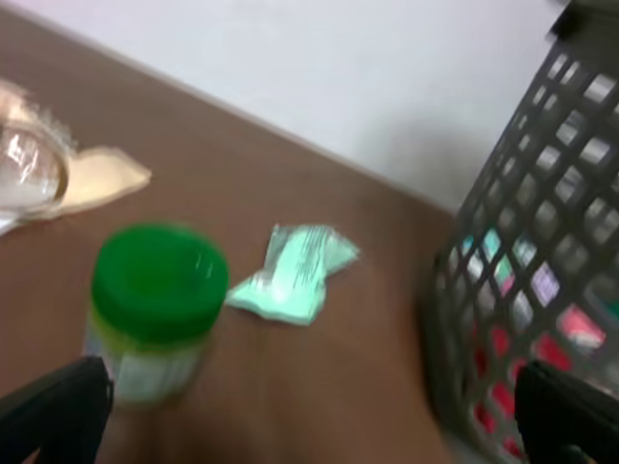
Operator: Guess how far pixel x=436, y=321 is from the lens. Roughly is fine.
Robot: About 35 centimeters
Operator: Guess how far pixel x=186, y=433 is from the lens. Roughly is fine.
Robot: About 23 centimeters
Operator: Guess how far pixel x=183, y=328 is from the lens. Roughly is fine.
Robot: About 20 centimeters
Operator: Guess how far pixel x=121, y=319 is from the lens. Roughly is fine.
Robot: About 19 centimeters
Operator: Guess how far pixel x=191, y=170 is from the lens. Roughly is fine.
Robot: About 44 centimeters
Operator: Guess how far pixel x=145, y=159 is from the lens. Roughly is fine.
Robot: About 43 centimeters
